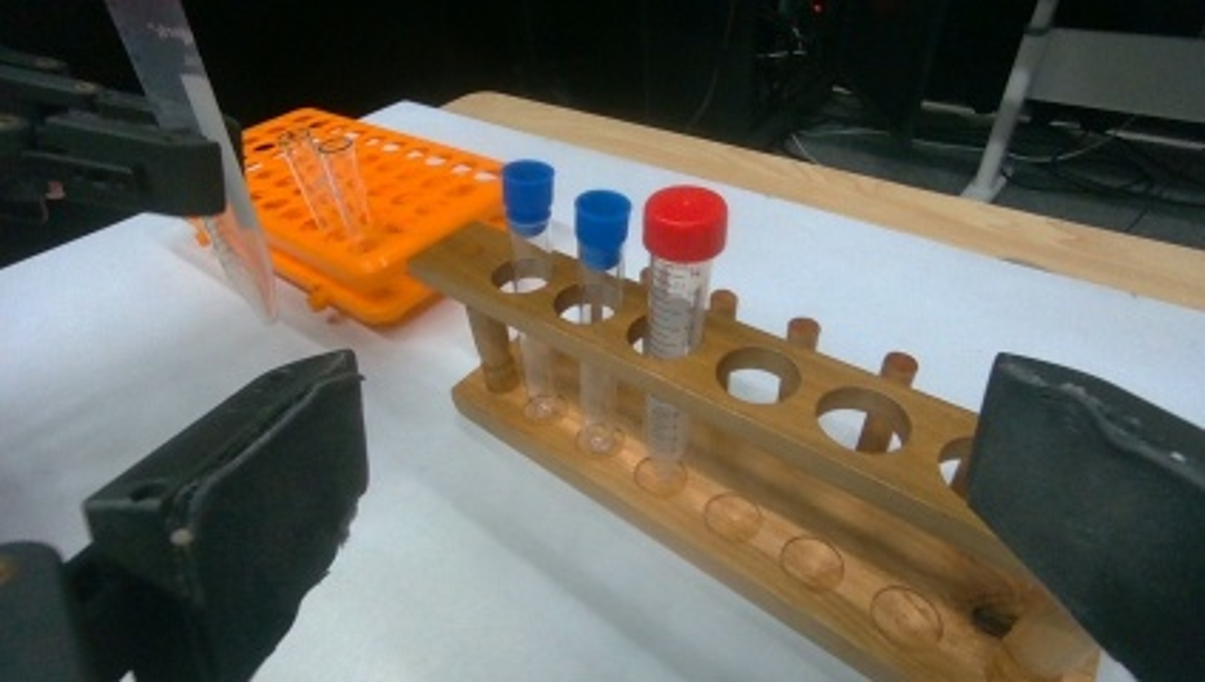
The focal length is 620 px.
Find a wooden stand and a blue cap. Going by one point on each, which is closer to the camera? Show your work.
Wooden stand: pixel (814, 512), depth ~ 21.4 cm
Blue cap: pixel (603, 206), depth ~ 17.5 cm
Compare the depths: 17.5 < 21.4
Closer to the camera: blue cap
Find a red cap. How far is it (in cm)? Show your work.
Pixel: (683, 208)
Opposite edges: (646, 223), (726, 223)
Span in pixels = 726 - 646 = 80 px
Actual span ~ 1.9 cm
Depth = focal length * actual span / span in pixels = 620 * 1.9 / 80 = 14.7 cm
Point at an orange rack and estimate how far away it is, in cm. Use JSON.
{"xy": [433, 186], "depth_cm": 37.0}
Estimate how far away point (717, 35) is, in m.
1.424
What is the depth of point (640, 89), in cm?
157.1
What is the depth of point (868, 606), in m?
0.188
